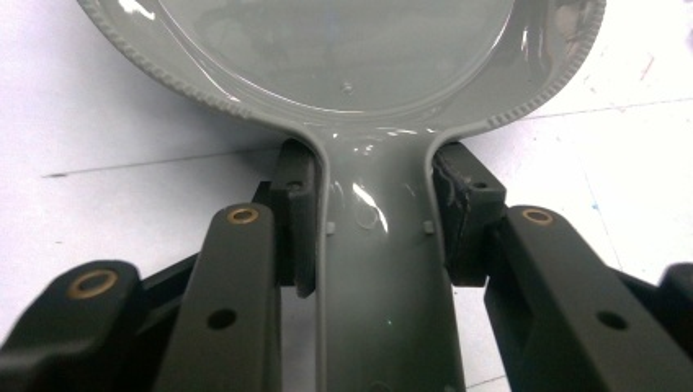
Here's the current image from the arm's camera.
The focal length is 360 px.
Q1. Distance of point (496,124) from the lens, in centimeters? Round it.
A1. 10 cm

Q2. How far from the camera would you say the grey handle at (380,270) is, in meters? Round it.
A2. 0.09 m

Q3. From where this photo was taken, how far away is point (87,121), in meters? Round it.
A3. 0.11 m

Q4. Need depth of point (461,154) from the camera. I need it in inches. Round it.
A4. 4 in

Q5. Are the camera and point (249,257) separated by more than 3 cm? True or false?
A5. true

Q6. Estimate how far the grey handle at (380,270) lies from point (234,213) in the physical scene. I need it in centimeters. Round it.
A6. 4 cm

